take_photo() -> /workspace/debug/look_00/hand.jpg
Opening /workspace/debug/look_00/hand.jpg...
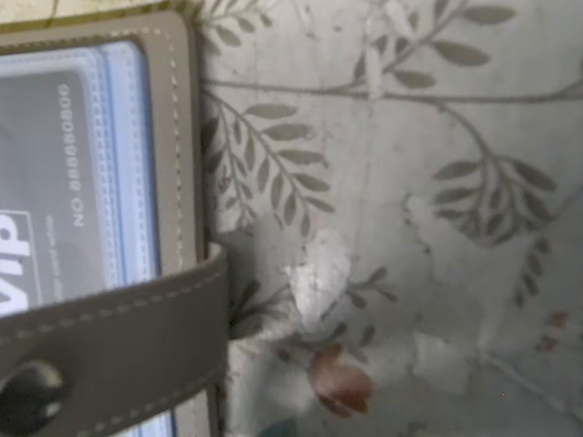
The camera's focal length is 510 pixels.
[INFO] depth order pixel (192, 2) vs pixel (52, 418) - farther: pixel (192, 2)
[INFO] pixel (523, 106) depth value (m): 0.077
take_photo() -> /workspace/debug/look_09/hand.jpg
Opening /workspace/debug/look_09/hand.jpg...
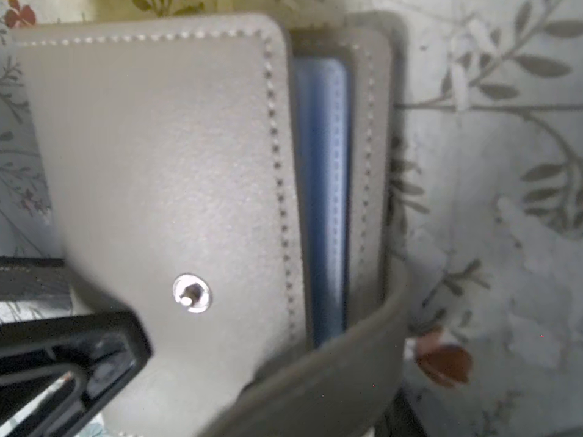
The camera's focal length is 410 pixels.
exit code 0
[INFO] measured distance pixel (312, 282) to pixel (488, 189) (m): 0.039
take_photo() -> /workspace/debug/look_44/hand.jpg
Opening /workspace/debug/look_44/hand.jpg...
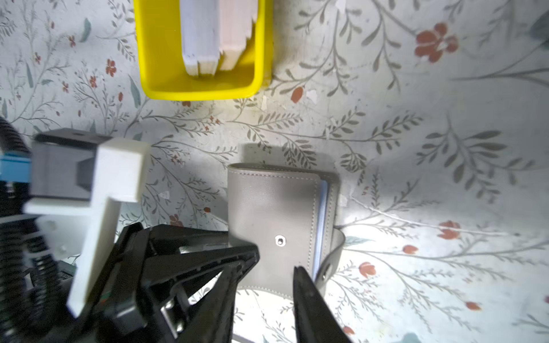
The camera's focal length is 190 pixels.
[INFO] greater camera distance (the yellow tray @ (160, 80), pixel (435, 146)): yellow tray @ (160, 80)
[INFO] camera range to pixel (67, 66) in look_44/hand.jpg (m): 0.232
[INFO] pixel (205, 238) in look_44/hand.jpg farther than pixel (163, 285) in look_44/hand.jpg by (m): 0.038
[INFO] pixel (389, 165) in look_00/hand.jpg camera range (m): 0.086
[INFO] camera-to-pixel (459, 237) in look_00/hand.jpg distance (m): 0.084
